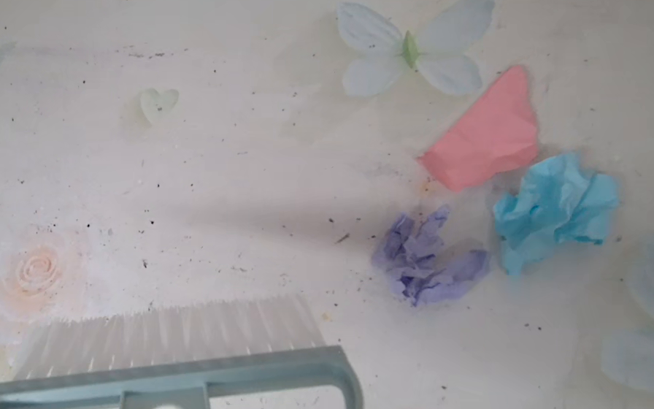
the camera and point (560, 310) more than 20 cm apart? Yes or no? yes
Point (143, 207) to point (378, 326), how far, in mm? 178 mm
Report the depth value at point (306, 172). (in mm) 358 mm
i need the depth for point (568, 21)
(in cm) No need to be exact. 41 cm
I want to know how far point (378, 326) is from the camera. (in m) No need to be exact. 0.31 m
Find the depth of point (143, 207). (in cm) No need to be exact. 35 cm
